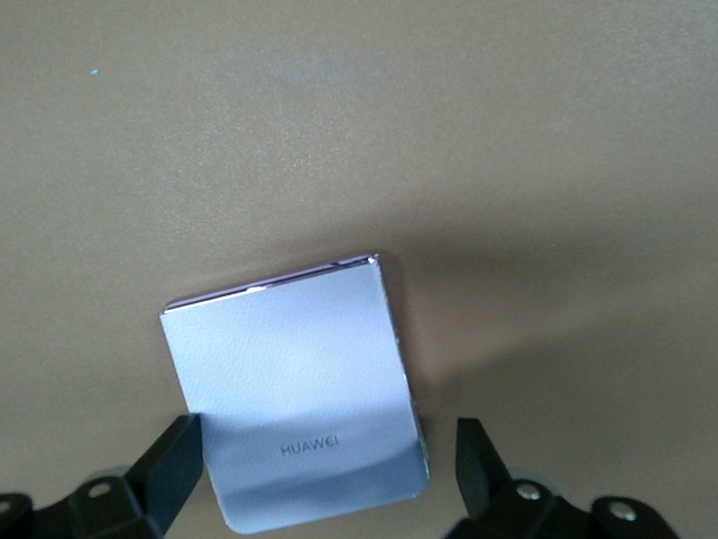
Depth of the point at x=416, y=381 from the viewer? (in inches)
About 6.3 inches
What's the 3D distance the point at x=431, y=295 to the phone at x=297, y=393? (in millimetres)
About 58 millimetres
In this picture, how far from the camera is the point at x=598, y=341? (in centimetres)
About 15.6 centimetres
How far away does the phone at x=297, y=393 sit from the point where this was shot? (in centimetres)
About 14.7 centimetres
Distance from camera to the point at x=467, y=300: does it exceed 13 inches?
Nope
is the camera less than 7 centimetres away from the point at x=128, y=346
Nope
